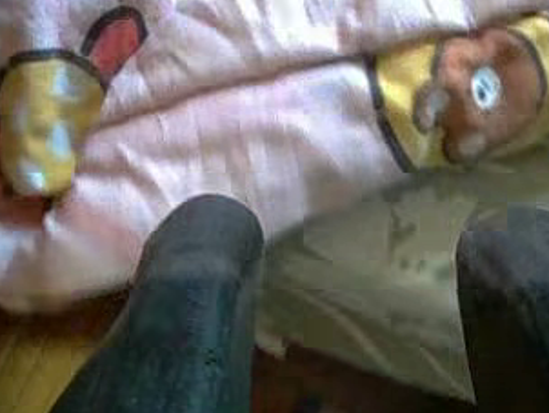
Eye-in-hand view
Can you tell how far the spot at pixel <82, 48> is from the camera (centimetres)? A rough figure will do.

26 centimetres

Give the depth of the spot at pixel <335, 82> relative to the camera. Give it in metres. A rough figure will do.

0.25 metres

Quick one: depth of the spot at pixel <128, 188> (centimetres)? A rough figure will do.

26 centimetres

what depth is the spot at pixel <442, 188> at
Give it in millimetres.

278 millimetres

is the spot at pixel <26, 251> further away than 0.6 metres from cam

No

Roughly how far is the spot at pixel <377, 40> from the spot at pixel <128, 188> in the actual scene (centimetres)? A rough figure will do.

10 centimetres

